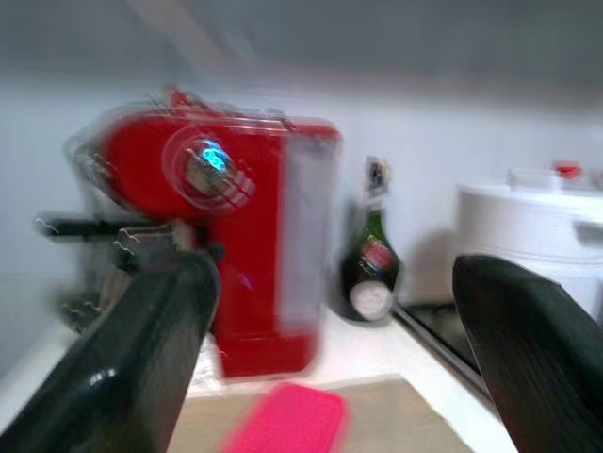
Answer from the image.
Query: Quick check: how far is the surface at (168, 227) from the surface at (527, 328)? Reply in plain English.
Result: It's about 15 in.
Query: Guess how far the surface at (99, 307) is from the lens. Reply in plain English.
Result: Close to 16 in.
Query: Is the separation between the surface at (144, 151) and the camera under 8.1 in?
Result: no
